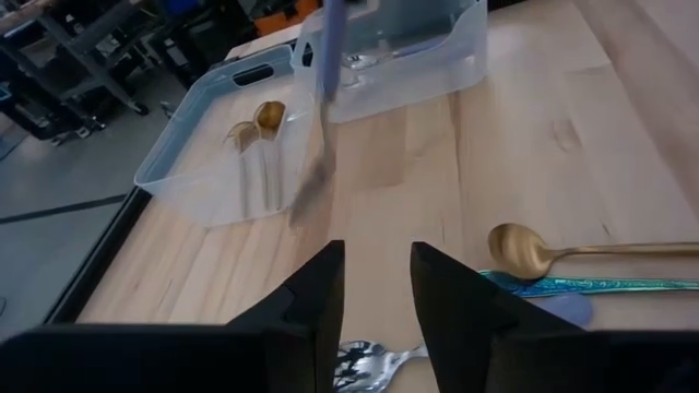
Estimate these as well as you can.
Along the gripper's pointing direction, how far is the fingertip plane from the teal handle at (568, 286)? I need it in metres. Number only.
0.080
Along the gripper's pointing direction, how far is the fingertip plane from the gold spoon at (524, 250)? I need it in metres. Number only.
0.097
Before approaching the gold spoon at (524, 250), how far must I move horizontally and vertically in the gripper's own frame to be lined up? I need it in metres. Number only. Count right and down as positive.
(+0.096, +0.048)
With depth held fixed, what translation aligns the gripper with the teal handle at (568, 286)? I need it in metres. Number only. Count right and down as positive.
(+0.116, +0.062)
